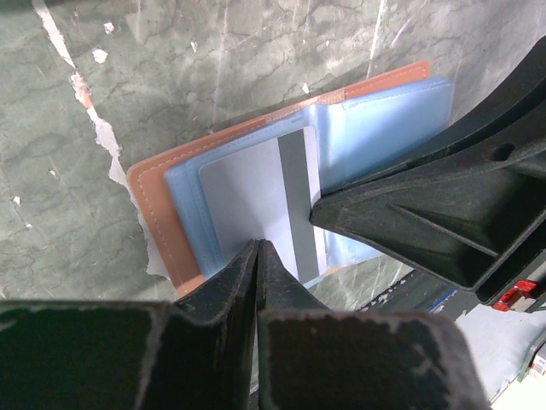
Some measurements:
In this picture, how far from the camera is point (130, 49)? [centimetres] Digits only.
10.6
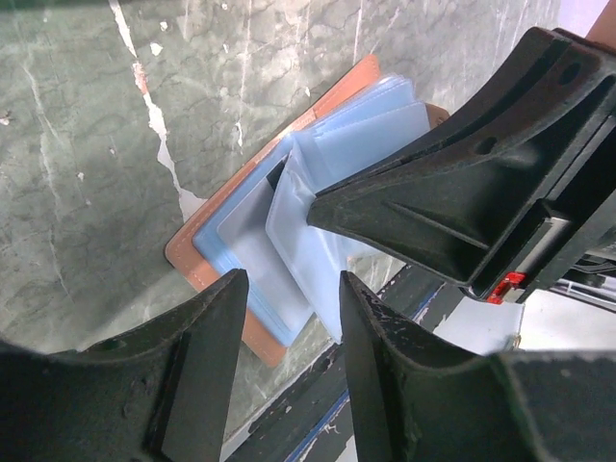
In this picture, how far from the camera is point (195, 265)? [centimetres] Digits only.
16.6
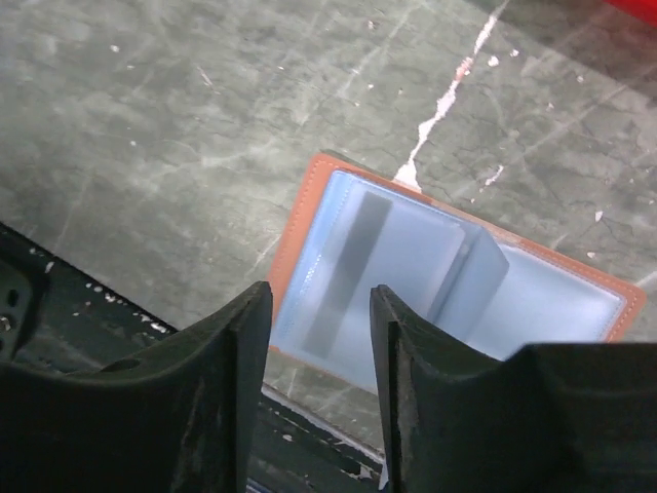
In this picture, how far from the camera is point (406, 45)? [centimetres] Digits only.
17.2
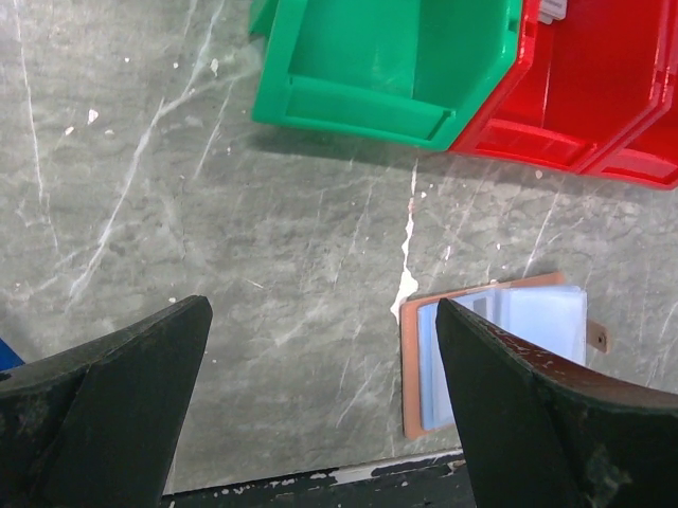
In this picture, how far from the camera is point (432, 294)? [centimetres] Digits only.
30.2
